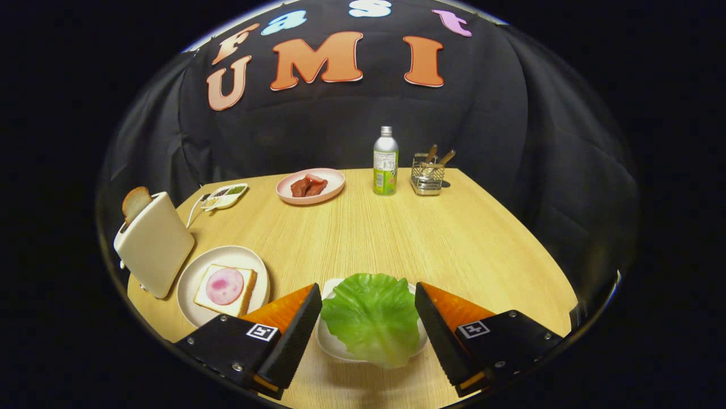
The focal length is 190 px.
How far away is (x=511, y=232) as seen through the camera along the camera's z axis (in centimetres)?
33.7

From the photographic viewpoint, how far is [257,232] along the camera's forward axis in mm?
357

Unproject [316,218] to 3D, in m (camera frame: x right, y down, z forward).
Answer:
(-0.116, 0.017, 0.403)

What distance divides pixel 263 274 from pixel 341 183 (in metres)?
0.371

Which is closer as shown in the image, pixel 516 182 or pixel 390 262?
pixel 390 262

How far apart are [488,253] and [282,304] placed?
0.347 meters

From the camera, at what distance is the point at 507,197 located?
76.4cm

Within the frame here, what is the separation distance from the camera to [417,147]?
68.2cm

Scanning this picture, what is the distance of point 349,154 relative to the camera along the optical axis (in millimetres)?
705

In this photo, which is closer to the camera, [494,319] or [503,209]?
[494,319]

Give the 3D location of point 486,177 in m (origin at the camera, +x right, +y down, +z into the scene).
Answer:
(0.553, -0.185, 0.726)

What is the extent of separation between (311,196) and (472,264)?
37.9 centimetres

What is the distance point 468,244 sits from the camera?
1.055 feet

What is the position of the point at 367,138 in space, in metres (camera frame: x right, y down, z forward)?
(-0.003, -0.325, 0.665)

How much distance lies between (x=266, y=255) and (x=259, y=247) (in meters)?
0.033

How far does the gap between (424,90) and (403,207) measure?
0.530m

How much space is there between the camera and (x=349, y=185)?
0.563 m

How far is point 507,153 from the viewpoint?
63.7cm

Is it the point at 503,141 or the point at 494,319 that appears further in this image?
the point at 503,141

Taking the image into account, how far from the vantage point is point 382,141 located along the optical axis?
410 millimetres

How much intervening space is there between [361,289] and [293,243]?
0.589 feet

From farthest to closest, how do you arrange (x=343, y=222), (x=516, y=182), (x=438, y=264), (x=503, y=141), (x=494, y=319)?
(x=516, y=182)
(x=503, y=141)
(x=343, y=222)
(x=438, y=264)
(x=494, y=319)

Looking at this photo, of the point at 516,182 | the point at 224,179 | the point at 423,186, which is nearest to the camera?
the point at 423,186
